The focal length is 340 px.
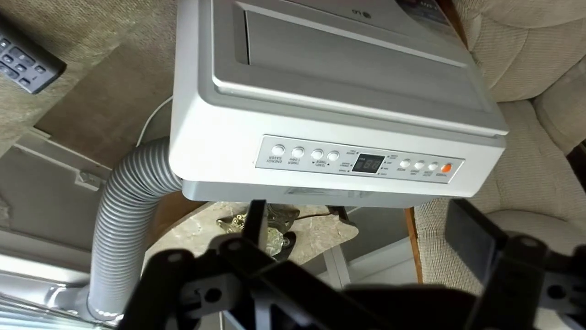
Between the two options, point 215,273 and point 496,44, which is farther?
point 496,44

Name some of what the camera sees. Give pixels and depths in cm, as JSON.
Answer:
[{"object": "orange button", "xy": [446, 167], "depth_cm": 49.2}, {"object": "grey hose", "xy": [123, 216], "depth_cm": 78.6}, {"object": "white energy saver button", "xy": [278, 150], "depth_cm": 38.9}, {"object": "dark display", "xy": [367, 162], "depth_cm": 44.1}]

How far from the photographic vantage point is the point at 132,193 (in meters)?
0.761

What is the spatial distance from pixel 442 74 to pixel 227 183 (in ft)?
1.177

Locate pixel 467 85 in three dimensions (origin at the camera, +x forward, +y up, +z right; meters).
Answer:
(0.525, 0.129, 0.269)

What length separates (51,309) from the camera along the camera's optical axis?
3.485 feet

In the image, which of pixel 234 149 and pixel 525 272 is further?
pixel 234 149

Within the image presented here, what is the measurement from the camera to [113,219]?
0.791m

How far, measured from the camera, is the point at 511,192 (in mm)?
939

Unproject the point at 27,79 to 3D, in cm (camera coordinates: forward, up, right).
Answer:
(35.9, 9.4, -28.6)

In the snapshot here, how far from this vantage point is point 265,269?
3.80 inches

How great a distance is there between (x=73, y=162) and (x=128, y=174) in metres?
0.749

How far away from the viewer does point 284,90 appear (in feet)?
1.175

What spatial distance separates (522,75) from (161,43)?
1097 mm

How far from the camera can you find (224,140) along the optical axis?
363 millimetres

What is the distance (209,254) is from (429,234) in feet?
2.687

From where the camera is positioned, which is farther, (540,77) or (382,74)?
(540,77)

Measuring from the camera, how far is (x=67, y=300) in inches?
43.05
